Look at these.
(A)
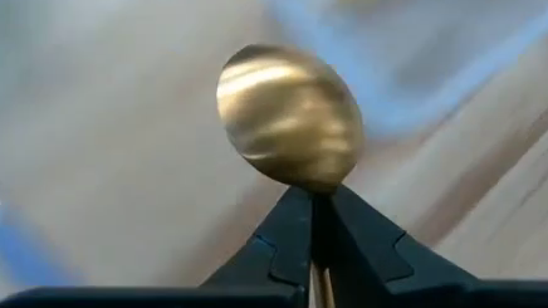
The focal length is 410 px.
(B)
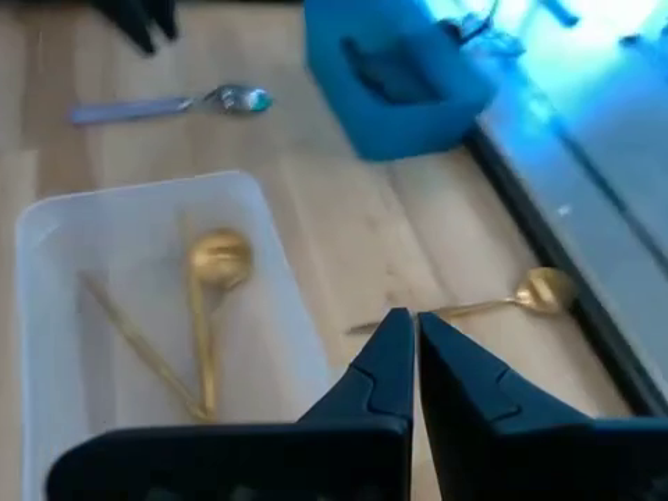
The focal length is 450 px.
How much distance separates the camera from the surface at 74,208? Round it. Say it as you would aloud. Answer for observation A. Twenty centimetres
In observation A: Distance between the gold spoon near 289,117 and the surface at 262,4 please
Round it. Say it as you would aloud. Seventeen centimetres
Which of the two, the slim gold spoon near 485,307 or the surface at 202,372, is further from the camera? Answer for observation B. The slim gold spoon near 485,307
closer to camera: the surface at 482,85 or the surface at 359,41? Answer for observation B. The surface at 482,85
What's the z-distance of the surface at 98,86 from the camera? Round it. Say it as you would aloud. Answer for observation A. Twenty-two centimetres
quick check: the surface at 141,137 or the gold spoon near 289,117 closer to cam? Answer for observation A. The gold spoon near 289,117
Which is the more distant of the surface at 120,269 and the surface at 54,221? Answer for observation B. The surface at 120,269
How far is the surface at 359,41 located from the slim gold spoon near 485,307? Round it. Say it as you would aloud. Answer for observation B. Thirty-three centimetres
